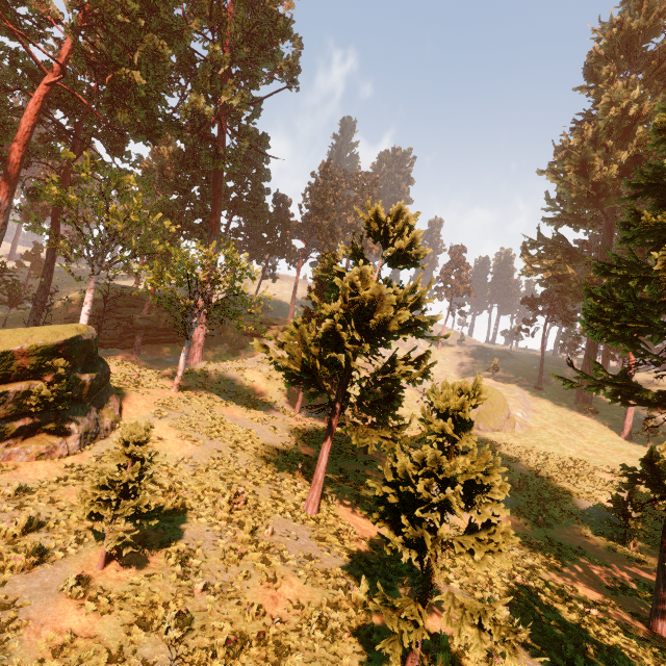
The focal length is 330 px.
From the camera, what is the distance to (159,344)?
142 ft

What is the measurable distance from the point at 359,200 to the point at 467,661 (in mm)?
70886

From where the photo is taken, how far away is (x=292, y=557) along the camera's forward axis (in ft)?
33.2

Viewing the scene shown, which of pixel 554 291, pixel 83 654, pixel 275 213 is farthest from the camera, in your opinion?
pixel 275 213

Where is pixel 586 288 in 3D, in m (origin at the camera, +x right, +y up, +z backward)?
(11.42, 1.99, -15.01)

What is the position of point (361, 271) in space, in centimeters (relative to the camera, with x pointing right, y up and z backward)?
(110, 238, -1280)

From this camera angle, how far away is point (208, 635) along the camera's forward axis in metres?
7.09

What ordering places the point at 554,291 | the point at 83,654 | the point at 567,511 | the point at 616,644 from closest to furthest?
the point at 83,654
the point at 616,644
the point at 567,511
the point at 554,291

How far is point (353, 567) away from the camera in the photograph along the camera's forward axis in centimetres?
1050

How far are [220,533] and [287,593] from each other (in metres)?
3.52

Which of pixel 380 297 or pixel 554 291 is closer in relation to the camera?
pixel 380 297

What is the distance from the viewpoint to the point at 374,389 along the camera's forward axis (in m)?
23.4

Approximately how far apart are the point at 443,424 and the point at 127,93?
137ft

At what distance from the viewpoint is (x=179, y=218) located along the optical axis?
4225 cm

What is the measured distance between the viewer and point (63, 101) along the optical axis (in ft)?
85.6

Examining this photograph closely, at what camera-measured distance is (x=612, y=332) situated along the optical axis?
14516 millimetres

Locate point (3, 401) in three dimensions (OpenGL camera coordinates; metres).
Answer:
(-11.53, -2.39, -11.66)

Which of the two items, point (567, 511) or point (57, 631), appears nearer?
point (57, 631)

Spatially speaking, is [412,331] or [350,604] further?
[412,331]

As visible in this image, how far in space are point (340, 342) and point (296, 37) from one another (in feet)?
150

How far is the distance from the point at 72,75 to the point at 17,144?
13024 mm

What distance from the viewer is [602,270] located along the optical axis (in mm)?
15492

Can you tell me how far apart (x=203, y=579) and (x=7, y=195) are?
93.8ft
